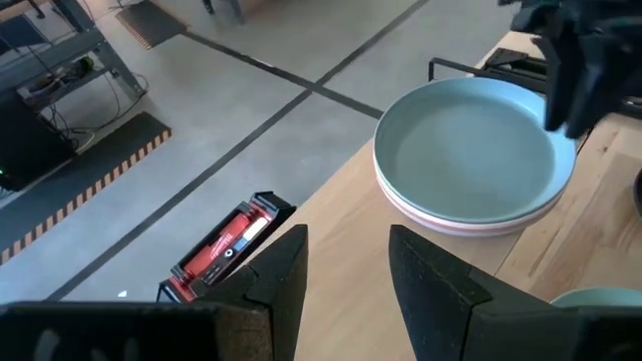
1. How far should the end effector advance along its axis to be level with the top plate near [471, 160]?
22.8 centimeters
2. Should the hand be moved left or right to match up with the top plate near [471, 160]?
right
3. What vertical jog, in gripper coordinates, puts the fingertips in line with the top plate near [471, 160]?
3.8 centimeters down
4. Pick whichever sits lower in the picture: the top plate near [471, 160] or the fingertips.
the fingertips
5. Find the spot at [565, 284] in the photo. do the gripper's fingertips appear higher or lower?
higher
